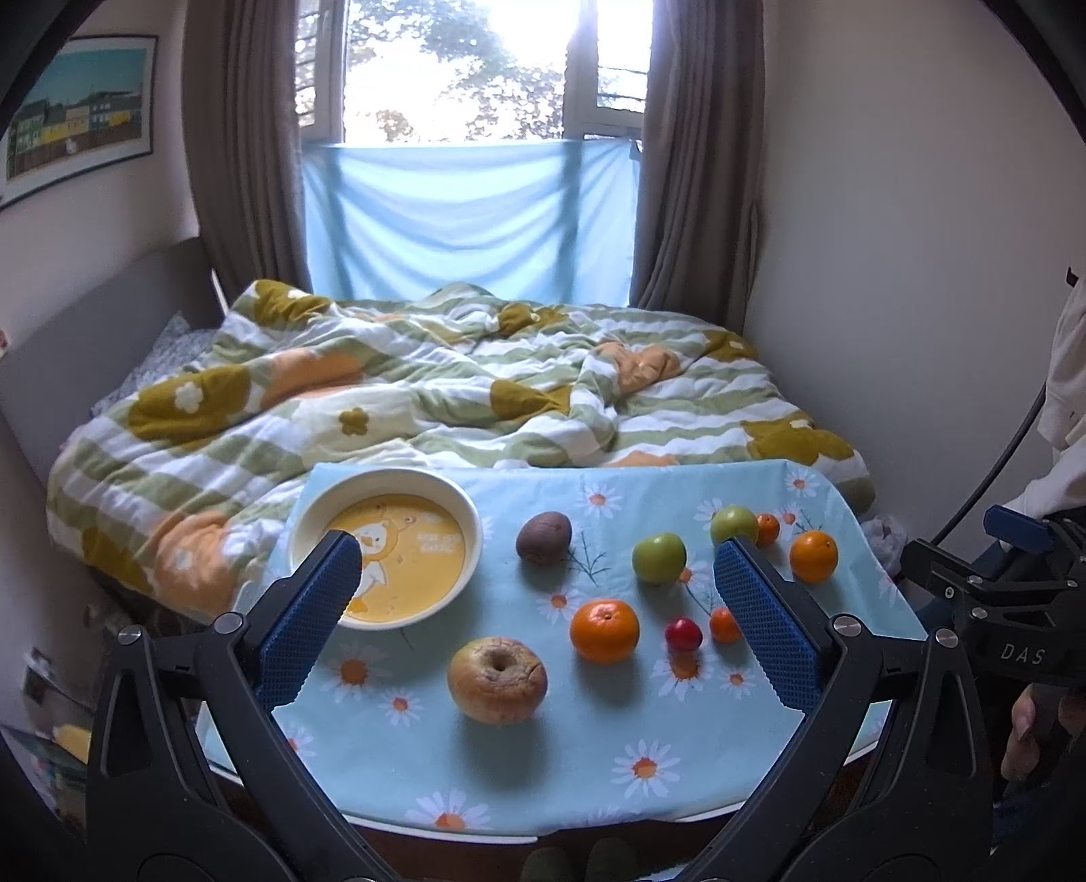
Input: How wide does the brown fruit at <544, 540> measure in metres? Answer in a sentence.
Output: The width across the brown fruit at <544, 540> works out to 0.05 m.
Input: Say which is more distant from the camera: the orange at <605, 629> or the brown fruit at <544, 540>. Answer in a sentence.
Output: For the orange at <605, 629> versus the brown fruit at <544, 540>, the deeper object is the brown fruit.
